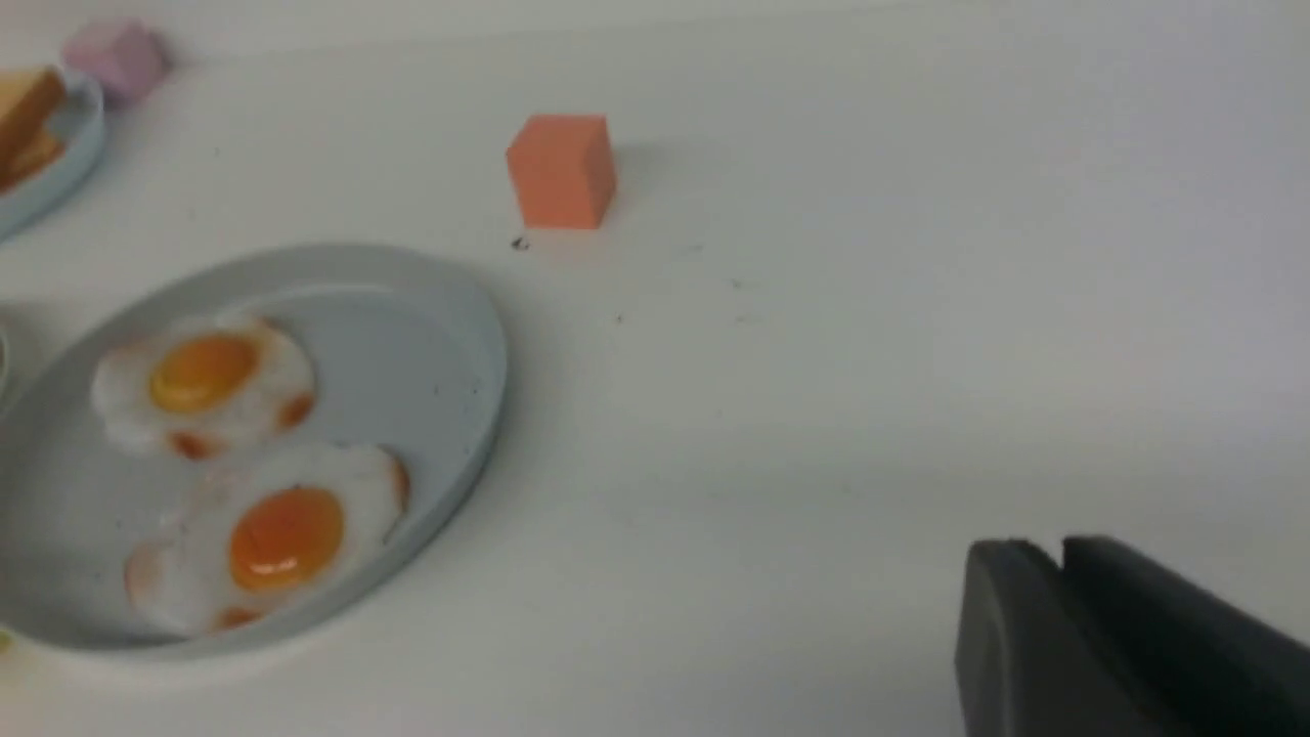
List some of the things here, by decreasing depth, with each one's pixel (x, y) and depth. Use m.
1. pink block: [122, 54], 0.541 m
2. light blue plate: [79, 123], 0.519 m
3. toasted bread slice: [29, 96], 0.493 m
4. toasted bread slice: [45, 147], 0.485 m
5. orange block: [562, 172], 0.396 m
6. gray plate: [408, 352], 0.366 m
7. fried egg: [198, 388], 0.353 m
8. fried egg: [262, 538], 0.298 m

